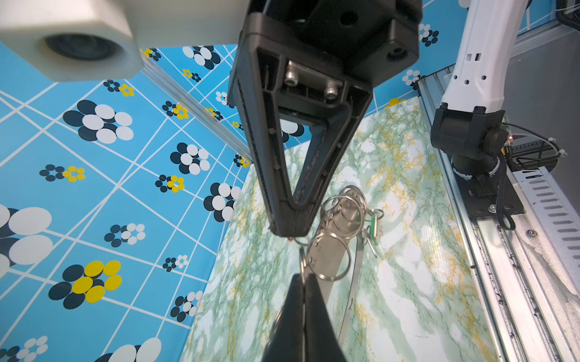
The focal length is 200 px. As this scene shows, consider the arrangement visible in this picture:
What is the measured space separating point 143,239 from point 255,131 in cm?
69.3

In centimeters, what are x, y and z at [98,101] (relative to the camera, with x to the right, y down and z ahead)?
(-57.6, -17.6, 57.1)

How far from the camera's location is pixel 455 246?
0.341 metres

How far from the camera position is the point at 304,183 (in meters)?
0.108

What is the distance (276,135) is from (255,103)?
0.016 meters

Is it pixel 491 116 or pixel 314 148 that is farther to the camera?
pixel 491 116

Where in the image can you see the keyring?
(330, 251)

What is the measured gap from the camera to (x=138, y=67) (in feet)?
0.314

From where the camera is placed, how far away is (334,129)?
10.6 centimetres

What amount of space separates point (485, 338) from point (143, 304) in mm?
746

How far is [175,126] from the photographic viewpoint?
731 millimetres

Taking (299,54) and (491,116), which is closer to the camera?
(299,54)

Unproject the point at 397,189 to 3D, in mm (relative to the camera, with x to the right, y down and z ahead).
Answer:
(214, 44, 456)

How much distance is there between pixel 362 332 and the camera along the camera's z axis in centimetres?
35.1

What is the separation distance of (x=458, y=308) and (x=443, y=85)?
49.0 centimetres

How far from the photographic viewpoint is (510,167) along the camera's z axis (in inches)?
13.98

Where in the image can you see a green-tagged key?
(373,223)

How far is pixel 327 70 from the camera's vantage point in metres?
0.091

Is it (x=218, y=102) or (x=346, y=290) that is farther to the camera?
(x=218, y=102)
